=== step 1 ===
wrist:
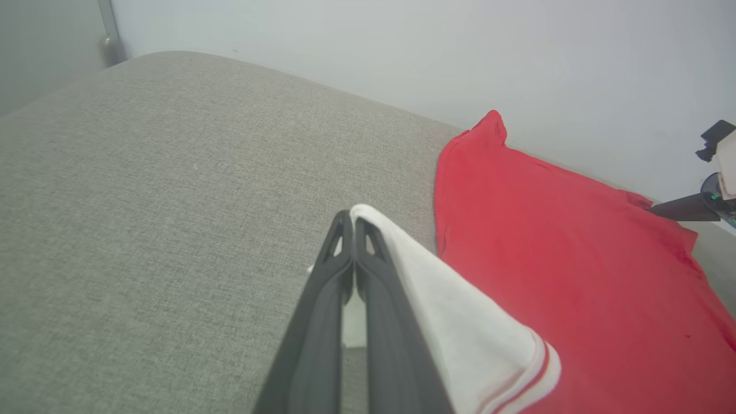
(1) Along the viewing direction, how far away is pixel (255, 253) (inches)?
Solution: 7.4 inches
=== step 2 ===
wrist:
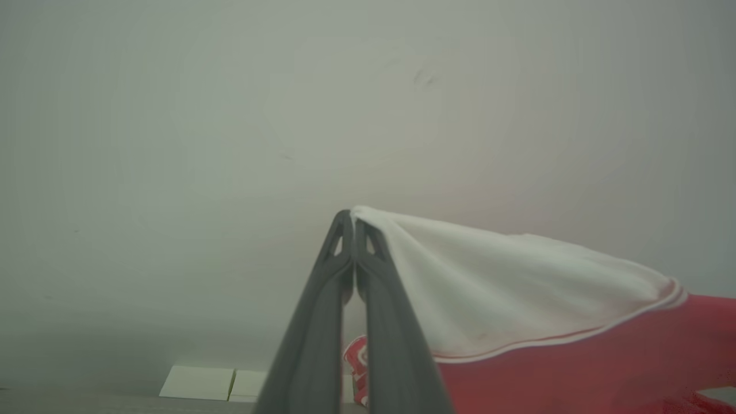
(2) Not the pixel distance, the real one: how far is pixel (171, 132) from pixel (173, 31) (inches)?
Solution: 3.6 inches
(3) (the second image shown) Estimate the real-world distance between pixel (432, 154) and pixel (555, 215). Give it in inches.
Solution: 6.3 inches
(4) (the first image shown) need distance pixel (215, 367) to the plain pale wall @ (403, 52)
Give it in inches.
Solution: 22.6 inches
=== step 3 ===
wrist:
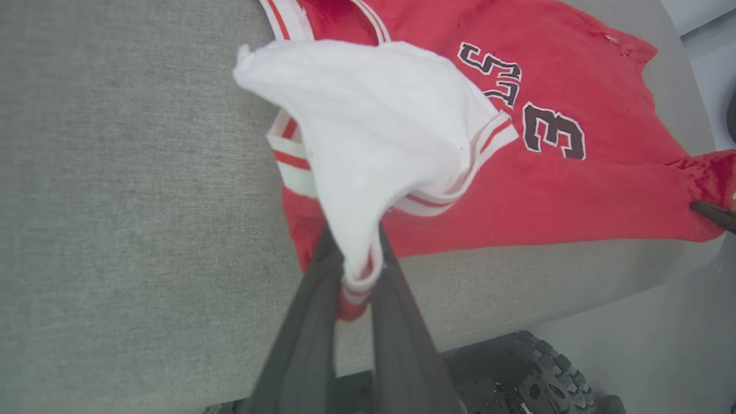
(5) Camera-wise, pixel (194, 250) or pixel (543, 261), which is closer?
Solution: pixel (194, 250)
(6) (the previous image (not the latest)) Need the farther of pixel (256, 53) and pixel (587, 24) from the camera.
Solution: pixel (587, 24)
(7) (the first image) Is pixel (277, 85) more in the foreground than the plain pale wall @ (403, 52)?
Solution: yes
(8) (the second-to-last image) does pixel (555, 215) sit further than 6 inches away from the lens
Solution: yes
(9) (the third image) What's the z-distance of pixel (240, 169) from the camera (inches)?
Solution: 6.4 inches
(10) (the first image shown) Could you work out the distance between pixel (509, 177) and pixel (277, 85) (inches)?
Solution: 12.9 inches
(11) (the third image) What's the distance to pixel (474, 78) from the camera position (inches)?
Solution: 8.6 inches
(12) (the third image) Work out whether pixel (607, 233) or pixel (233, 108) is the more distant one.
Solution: pixel (607, 233)
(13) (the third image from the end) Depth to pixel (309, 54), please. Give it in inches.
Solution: 23.0 inches
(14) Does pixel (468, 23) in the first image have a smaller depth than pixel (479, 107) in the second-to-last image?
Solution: no
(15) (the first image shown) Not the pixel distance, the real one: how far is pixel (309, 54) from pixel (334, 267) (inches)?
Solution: 23.9 inches
